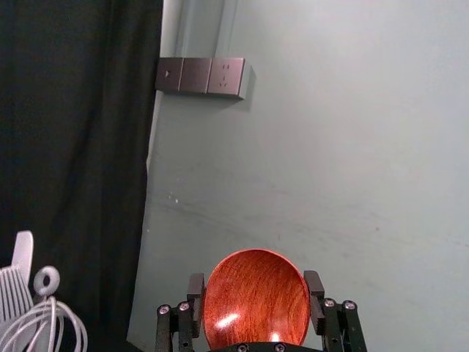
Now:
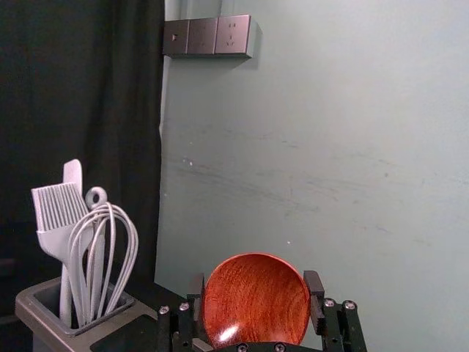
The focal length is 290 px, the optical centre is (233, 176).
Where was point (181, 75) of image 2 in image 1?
[172, 110]
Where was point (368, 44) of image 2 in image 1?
[361, 95]
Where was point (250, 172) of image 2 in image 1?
[237, 215]
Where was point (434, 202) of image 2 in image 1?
[425, 261]
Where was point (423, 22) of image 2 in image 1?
[414, 79]
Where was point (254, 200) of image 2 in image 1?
[240, 244]
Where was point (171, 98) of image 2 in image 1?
[161, 132]
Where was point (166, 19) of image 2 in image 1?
[161, 55]
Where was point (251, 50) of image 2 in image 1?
[244, 93]
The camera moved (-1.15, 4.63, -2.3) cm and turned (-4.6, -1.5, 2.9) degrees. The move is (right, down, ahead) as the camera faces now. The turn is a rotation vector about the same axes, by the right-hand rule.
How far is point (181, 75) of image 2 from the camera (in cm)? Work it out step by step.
Same point in image 1: (172, 110)
Lens distortion: small
With the camera's turn undone = (172, 110) rotated by (4.6, 1.5, -2.9) degrees = (175, 89)
Shift in y = 89 - 75 = 14 px
Pixels from centre = 89 - 176 = -87 px
Depth = (focal length * move down - pixels from centre * move ahead) / shift = (290 * 4.63 - (-87) * (-2.3)) / 14 = (1342.7 - 200.1) / 14 = 1142.6 / 14 = 81.6 cm
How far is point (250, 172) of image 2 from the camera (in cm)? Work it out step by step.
Same point in image 1: (237, 215)
Lens distortion: small
With the camera's turn undone = (237, 215) rotated by (4.6, 1.5, -2.9) degrees = (246, 191)
Shift in y = 191 - 172 = 19 px
Pixels from centre = 191 - 176 = 15 px
Depth = (focal length * move down - pixels from centre * move ahead) / shift = (290 * 4.63 - 15 * (-2.3)) / 19 = (1342.7 - (-34.5)) / 19 = 1377.2 / 19 = 72.5 cm
